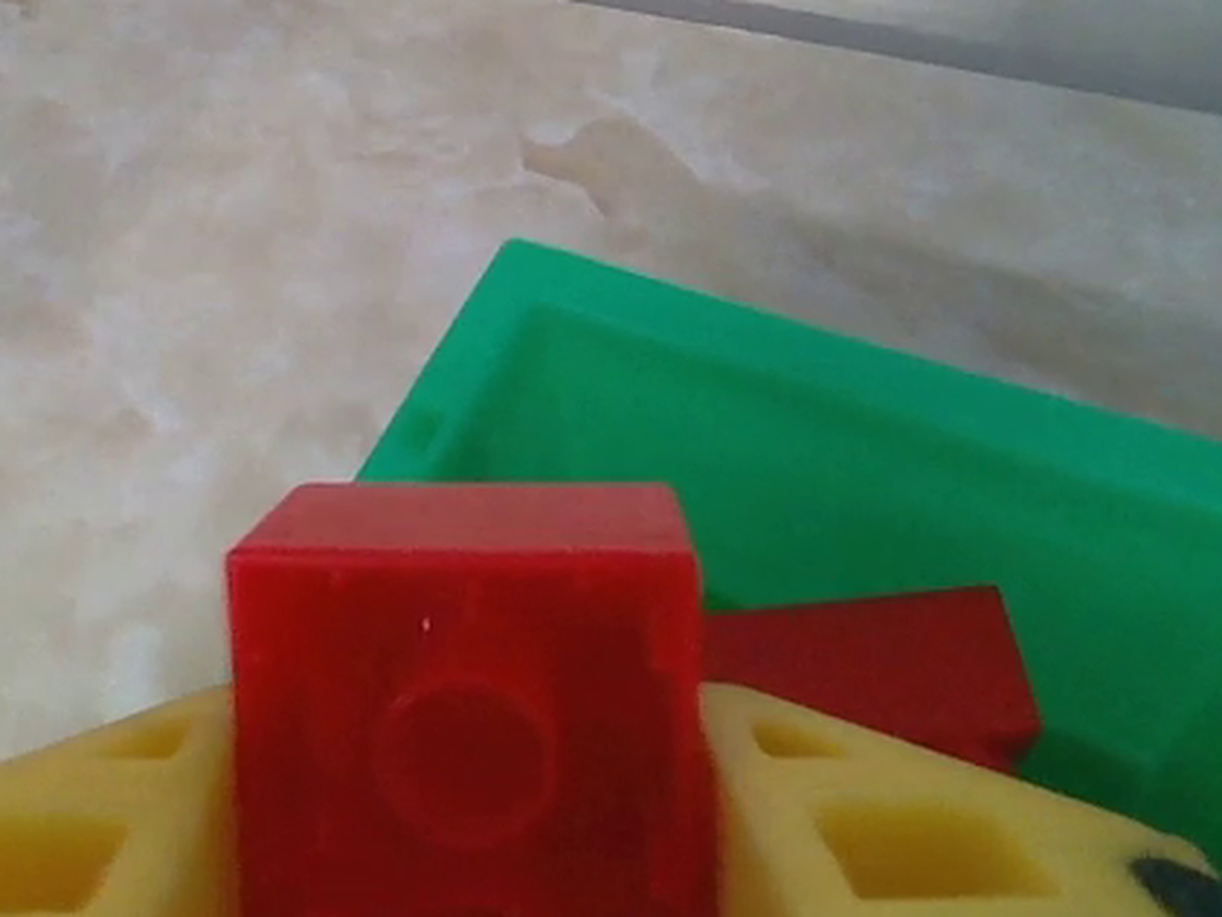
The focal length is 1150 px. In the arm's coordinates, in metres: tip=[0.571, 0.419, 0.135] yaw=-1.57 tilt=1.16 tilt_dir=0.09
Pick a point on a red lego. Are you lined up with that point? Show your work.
Red lego: at (465, 622)
Where the gripper would land, going straight down: (472, 745)
Gap right in the image ≈ 0.004 m
Gap up in the image ≈ 0.000 m
Image right, in the arm's axes = (cos(yaw), sin(yaw)) = (cos(-1.57), sin(-1.57)) = (0.001, -1.000)
Image up, in the arm's axes = (-sin(yaw), cos(yaw)) = (1.000, 0.001)
Move = gap right × image right + gap up × image up = 0.004 × (0.001, -1.000) + 0.000 × (1.000, 0.001) = (0.000, -0.004) m
Target = tip + move = (0.571, 0.419) + (0.000, -0.004) = (0.571, 0.415) m
Distance to move = √(0.000² + (-0.004)²) = 0.004 m
Lined up (within 0.02 m)? 0.004 < 0.02, so yes
